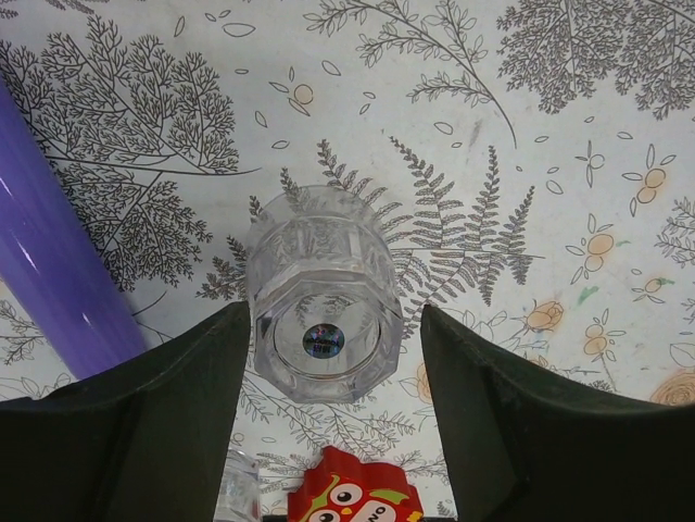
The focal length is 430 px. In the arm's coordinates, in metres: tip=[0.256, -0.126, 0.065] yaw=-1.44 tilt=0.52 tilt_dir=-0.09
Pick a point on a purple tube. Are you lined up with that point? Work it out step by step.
Purple tube: pixel (54, 272)
Going straight down, the gripper lands at: (335, 316)
Gap right in the image ≈ -0.101 m
Gap up in the image ≈ 0.011 m
Image right, in the arm's axes = (cos(yaw), sin(yaw)) = (cos(-1.44), sin(-1.44)) = (0.130, -0.991)
Image up, in the arm's axes = (-sin(yaw), cos(yaw)) = (0.991, 0.130)
Move = gap right * image right + gap up * image up = -0.101 * (0.130, -0.991) + 0.011 * (0.991, 0.130) = (-0.002, 0.102) m
Target = tip + move = (0.256, -0.126) + (-0.002, 0.102) = (0.254, -0.024) m
Length of the move = sqrt((-0.002)^2 + 0.102^2) = 0.102 m
Lined up (within 0.02 m)? 0.102 >= 0.02, so no
